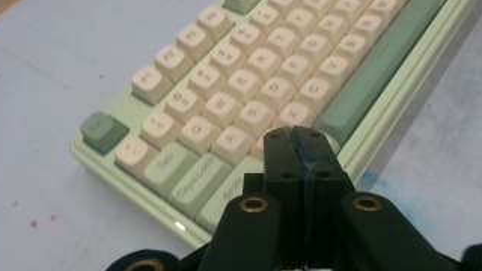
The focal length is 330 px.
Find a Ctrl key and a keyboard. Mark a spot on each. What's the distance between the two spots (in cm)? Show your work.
Ctrl key: pixel (104, 131), depth ≈ 17.0 cm
Keyboard: pixel (317, 62), depth ≈ 18.3 cm
Difference across the image ≈ 12.0 cm
Depth difference = 18.3 − 17.0 = 1.3 cm
Total distance = √(difference across the image² + depth difference²) = √(12.0² + 1.3²) = 12.1 cm
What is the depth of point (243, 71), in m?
0.182
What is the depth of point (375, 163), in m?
0.178
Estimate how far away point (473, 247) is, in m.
0.066
